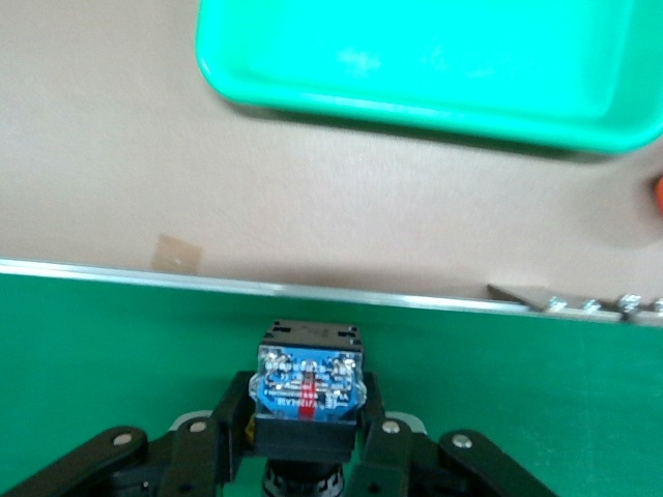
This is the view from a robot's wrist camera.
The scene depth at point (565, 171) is 23 centimeters.
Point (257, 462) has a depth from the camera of 17 centimeters.
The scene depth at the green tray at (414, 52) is 23 centimeters.
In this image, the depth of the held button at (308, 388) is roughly 13 centimeters.
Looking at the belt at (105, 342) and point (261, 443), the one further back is the belt at (105, 342).
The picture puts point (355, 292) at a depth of 19 centimeters.
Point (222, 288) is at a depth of 18 centimeters.
